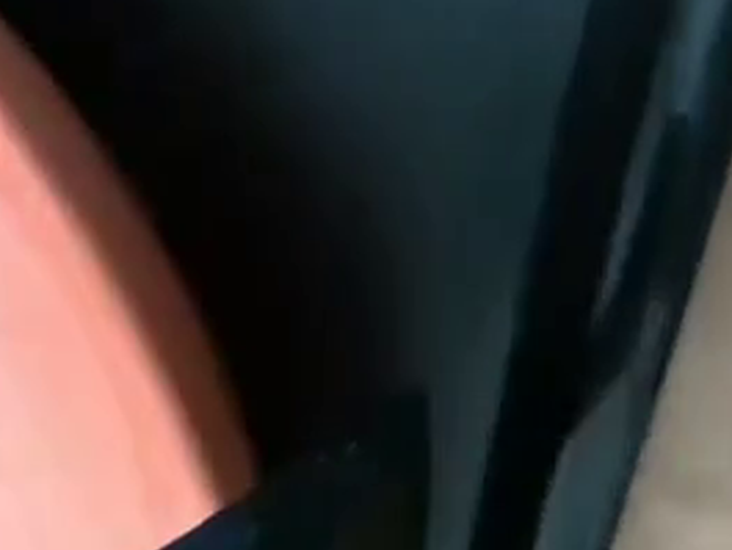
Is the surface at [708, 283] less than 0.18 m out from the lens?
(a) No (b) Yes
Answer: b
What's the depth of the surface at [639, 73] in this frame?
(a) 0.06 m (b) 0.11 m
Answer: b
Is the surface at [700, 374] set back farther from the camera than the surface at [352, 471]?
(a) No (b) Yes
Answer: b
How far is the surface at [446, 67] from where the picture was taken?
(a) 0.21 m (b) 0.07 m (c) 0.12 m
Answer: c
Say the depth of the surface at [498, 134].
(a) 0.24 m (b) 0.06 m (c) 0.12 m (d) 0.48 m
Answer: c
Depth of the surface at [622, 283] from the viewer?
(a) 0.12 m (b) 0.25 m (c) 0.06 m (d) 0.54 m
Answer: a
